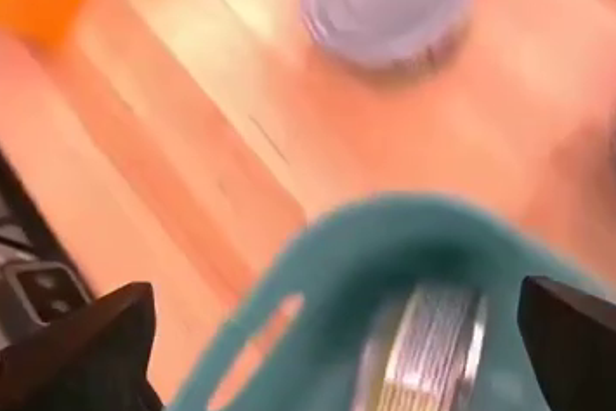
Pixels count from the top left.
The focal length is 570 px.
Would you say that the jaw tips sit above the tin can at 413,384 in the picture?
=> Yes.
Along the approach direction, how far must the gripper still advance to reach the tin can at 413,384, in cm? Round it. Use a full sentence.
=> The approach-axis offset between the TCP and the tin can at 413,384 is 7 centimetres.
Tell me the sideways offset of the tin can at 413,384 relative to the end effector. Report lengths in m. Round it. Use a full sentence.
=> I need to move sideways to line up with the tin can at 413,384, and the move is 0.03 metres to the right.
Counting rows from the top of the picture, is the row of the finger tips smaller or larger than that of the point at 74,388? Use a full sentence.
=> The row number is smaller for the finger tips.
